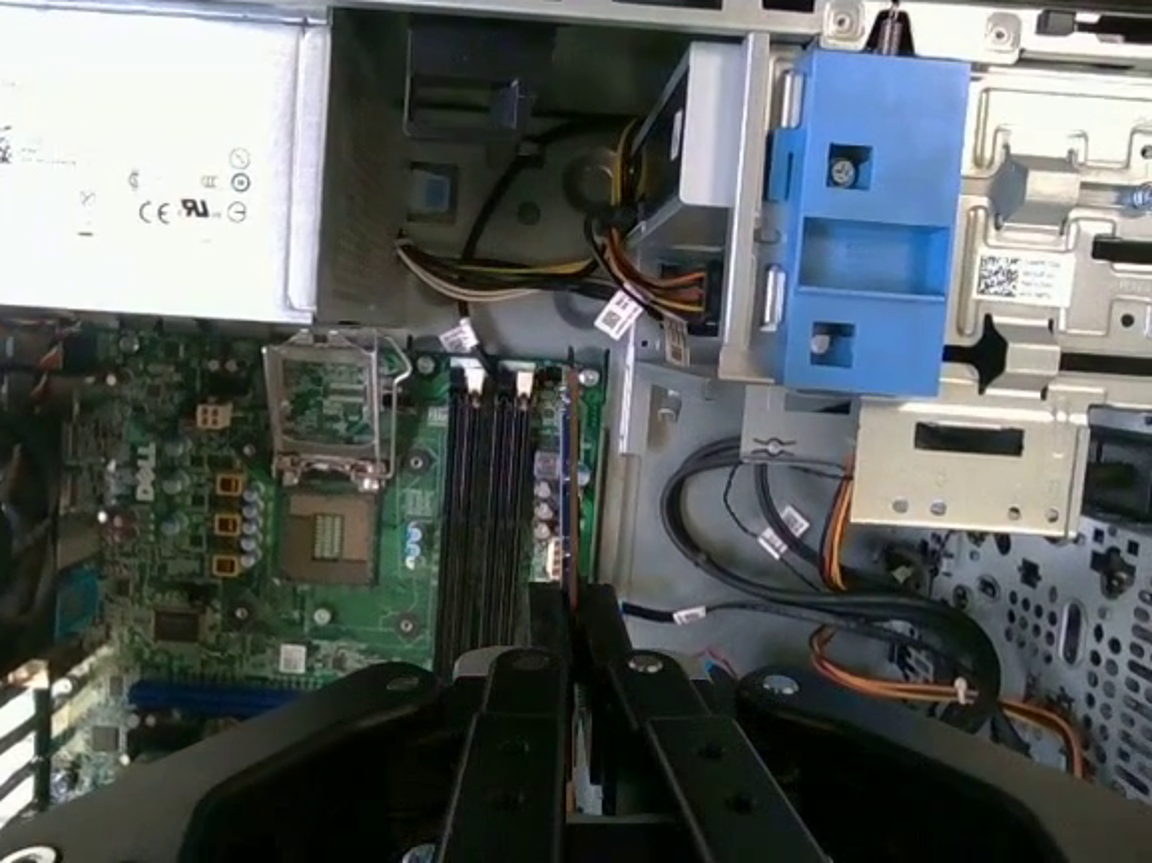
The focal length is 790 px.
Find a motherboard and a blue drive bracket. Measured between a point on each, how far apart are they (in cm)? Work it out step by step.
Motherboard: at (278, 493), depth: about 35.3 cm
Blue drive bracket: at (865, 170), depth: about 19.3 cm
Offset across the image: about 21.7 cm
Depth offset = 35.3 - 19.3 = 16.0 cm
Straight-line distance = sqrt(offset across the image^2 + depth offset^2) = sqrt(21.7^2 + 16.0^2) = 27.0 cm
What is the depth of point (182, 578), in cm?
35.6
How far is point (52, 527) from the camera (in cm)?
30.3
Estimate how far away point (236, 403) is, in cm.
35.0
